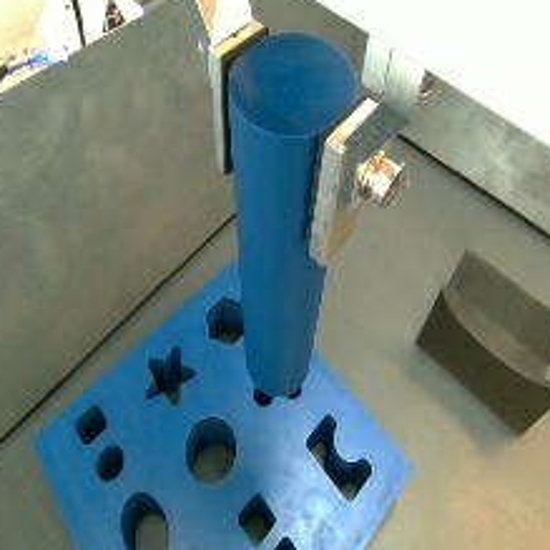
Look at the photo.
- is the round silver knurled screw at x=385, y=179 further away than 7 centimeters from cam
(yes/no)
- Yes.
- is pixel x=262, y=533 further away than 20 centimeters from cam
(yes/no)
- Yes.
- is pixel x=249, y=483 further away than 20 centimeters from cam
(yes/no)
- Yes.
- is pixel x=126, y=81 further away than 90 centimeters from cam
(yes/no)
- No.
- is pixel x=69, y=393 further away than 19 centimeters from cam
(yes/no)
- Yes.
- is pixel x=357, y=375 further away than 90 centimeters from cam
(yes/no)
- No.
